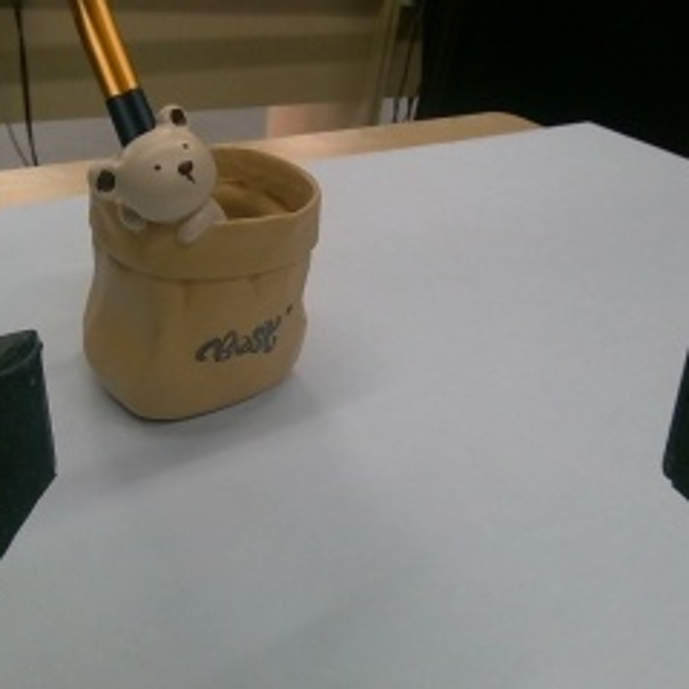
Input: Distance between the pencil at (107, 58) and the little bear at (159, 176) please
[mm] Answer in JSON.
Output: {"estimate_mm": 79}
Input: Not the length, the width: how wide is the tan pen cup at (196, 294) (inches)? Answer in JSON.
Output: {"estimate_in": 2.9}
